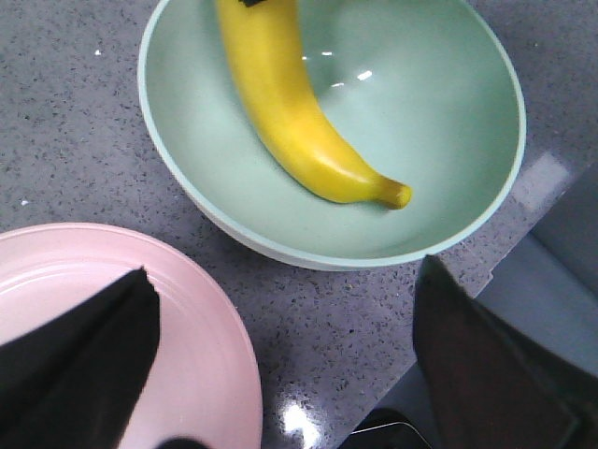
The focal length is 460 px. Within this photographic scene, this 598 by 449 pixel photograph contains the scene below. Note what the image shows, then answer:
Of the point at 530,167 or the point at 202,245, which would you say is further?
the point at 530,167

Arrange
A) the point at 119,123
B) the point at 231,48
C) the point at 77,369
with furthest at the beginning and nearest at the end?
the point at 119,123
the point at 231,48
the point at 77,369

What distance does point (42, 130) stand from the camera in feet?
0.96

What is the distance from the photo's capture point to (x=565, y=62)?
39.8cm

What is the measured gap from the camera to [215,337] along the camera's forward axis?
24.7cm

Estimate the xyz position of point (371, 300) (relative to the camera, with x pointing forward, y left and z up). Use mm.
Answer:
(285, -45, -60)

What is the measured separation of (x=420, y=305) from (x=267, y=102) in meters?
0.17

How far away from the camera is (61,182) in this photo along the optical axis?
282mm

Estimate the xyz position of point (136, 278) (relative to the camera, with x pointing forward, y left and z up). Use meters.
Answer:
(0.102, 0.036, -0.017)

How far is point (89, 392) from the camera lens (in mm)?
83

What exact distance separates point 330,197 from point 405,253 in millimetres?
82

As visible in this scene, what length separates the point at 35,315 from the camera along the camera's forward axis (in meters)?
0.25

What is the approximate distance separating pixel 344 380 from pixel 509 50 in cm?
30.4

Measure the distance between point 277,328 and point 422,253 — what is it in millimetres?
110

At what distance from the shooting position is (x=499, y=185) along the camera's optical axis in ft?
0.73

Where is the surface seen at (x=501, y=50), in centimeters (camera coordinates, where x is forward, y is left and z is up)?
(25.5, -11.1, 8.4)

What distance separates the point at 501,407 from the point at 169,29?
220mm

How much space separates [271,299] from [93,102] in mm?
177

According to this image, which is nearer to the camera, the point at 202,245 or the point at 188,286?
the point at 188,286

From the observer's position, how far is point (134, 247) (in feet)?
0.84

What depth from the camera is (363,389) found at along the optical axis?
264 mm

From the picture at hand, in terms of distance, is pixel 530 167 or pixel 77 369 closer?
pixel 77 369

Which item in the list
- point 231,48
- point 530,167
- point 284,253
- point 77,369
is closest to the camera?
point 77,369
